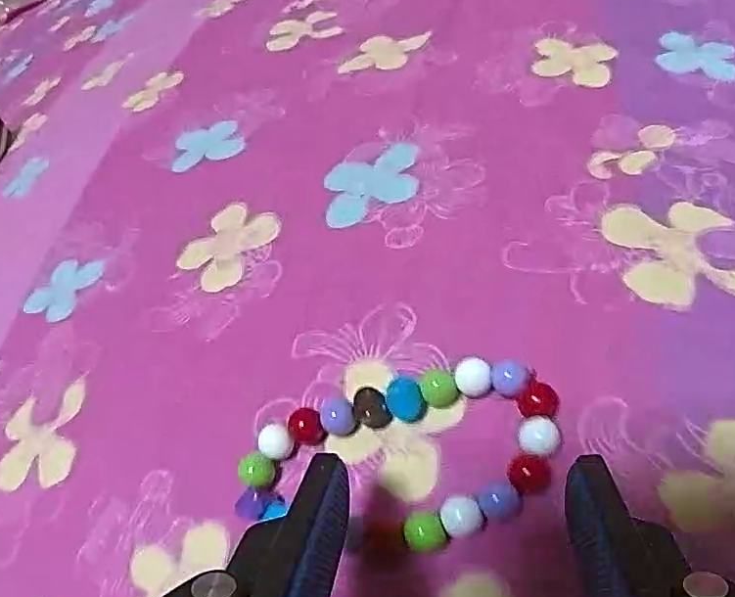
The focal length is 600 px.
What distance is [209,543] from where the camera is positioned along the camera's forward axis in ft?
0.485

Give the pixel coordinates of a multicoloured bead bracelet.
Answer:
[412,457]

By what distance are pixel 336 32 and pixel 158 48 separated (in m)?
0.151

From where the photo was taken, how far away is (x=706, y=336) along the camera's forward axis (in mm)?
139

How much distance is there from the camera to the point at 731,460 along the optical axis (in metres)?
0.118

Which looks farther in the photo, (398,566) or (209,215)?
(209,215)

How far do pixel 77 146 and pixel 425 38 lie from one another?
0.678 ft

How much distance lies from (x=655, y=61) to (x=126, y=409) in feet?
0.778

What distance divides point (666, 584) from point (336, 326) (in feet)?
0.406

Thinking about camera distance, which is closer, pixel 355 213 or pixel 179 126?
pixel 355 213

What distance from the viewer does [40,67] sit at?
46.8cm

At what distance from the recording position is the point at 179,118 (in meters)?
0.292

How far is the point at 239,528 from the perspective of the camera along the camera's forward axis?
148 mm

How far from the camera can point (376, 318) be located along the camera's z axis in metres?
0.175

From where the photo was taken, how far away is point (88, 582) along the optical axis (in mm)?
151

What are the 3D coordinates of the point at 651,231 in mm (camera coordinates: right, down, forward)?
(83, -20, 164)

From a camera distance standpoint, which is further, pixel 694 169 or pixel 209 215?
pixel 209 215

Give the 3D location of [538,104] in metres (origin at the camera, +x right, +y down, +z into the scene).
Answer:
(0.063, -0.074, 0.214)
